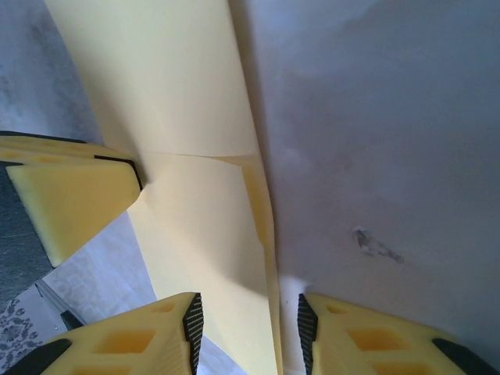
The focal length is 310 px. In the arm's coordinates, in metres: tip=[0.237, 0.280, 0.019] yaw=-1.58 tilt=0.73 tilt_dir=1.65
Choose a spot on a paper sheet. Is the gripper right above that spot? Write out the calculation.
Paper sheet: pixel (158, 66)
Where the gripper would land: (268, 292)
Error right in the picture ≈ -0.045 m
Error up in the picture ≈ 0.065 m
Picture right, in the arm's axes = (cos(yaw), sin(yaw)) = (cos(-1.58), sin(-1.58)) = (-0.009, -1.000)
Picture up, in the arm's axes = (-sin(yaw), cos(yaw)) = (1.000, -0.009)
Move = error right × picture right + error up × picture up = -0.045 × (-0.009, -1.000) + 0.065 × (1.000, -0.009) = (0.065, 0.044) m
New position = tip + move = (0.237, 0.280) + (0.065, 0.044) = (0.302, 0.324) m
Length of the move = √(0.065² + 0.044²) = 0.078 m
Lined up (within 0.02 m)? 0.078 ≥ 0.02, so no
